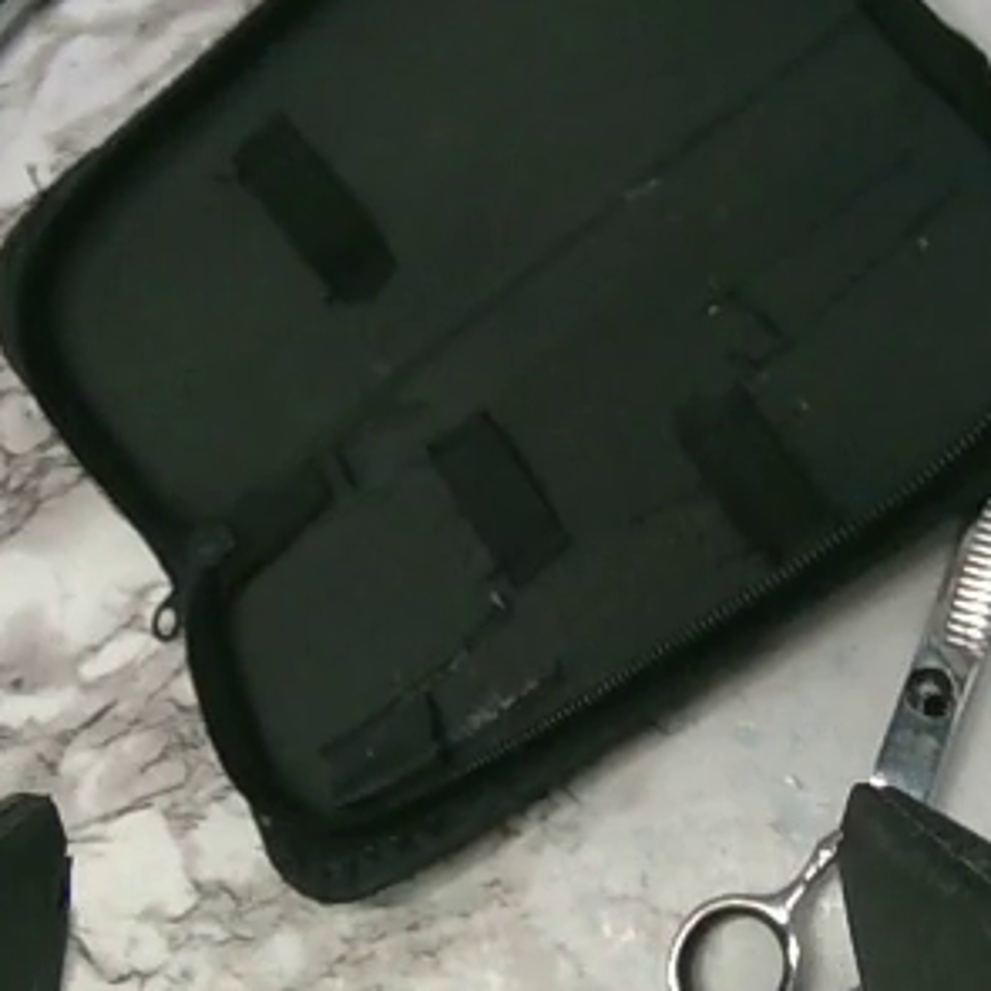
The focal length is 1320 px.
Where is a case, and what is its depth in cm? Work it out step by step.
Pixel: (562, 344)
Edge pixels: (147, 539), (943, 20)
Size in the image = sqrt((943 - 147)^2 + (539 - 20)^2) = 950 px
Actual size: about 21.0 cm
Distance from the camera = focal length * actual size / size in the image = 1320 * 21.0 / 950 = 29.2 cm
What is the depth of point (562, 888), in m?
0.27
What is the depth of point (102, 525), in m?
0.36
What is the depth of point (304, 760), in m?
0.29
